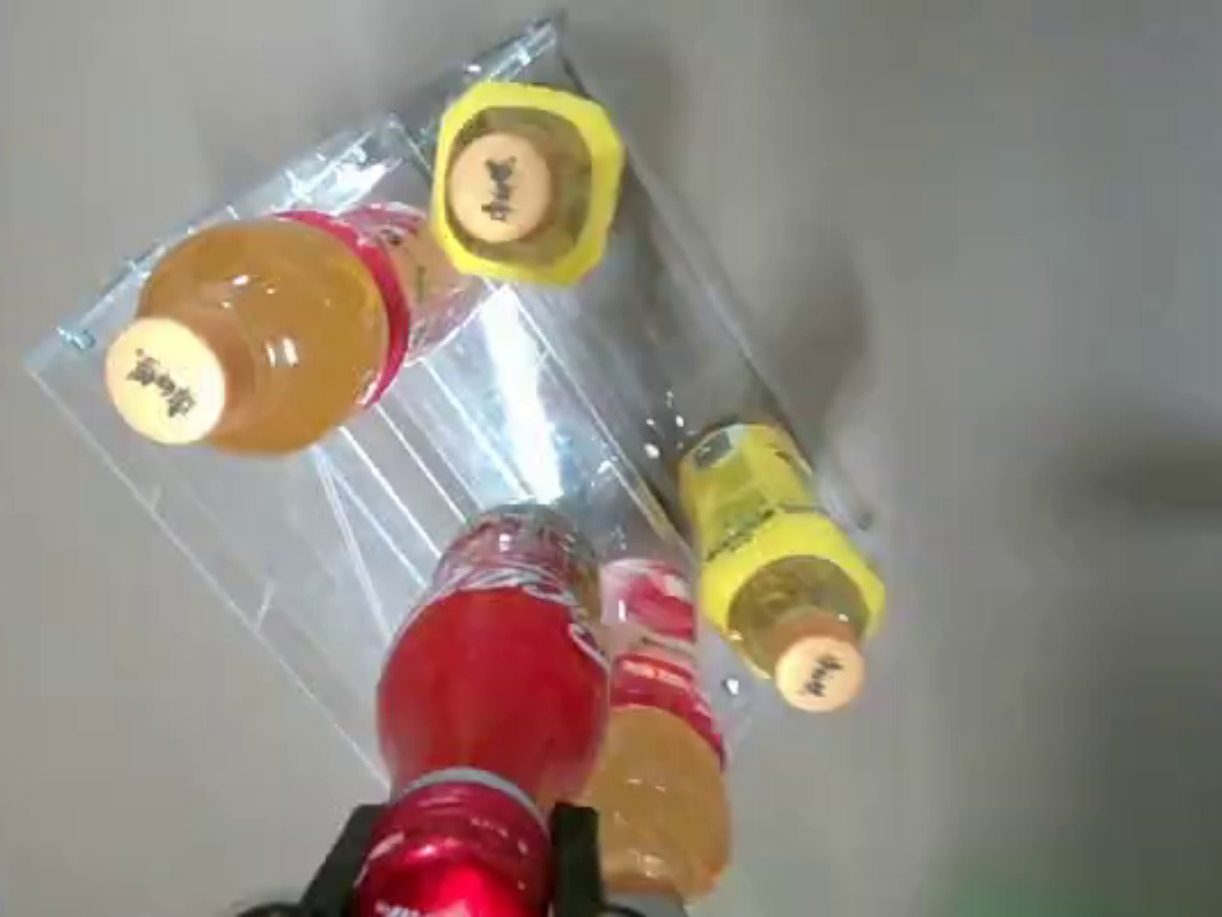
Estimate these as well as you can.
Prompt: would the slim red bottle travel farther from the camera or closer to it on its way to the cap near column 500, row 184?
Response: Farther.

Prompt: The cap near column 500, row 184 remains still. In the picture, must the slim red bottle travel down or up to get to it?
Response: Up.

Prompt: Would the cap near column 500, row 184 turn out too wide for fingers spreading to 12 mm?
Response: Yes.

